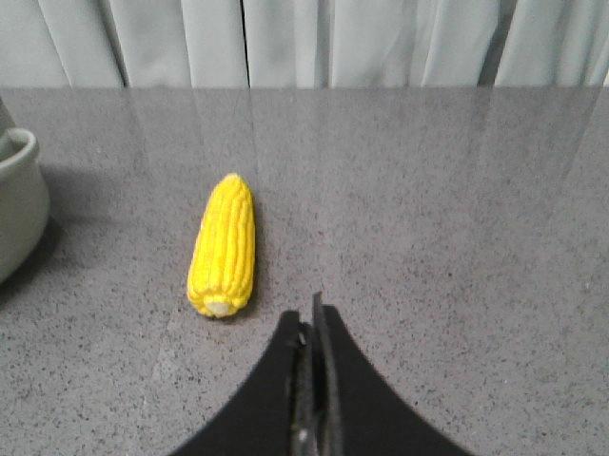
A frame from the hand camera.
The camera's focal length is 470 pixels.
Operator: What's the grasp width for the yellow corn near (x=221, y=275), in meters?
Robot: The yellow corn near (x=221, y=275): about 0.049 m.
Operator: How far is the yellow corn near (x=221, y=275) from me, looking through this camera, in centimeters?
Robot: Its depth is about 35.8 cm.
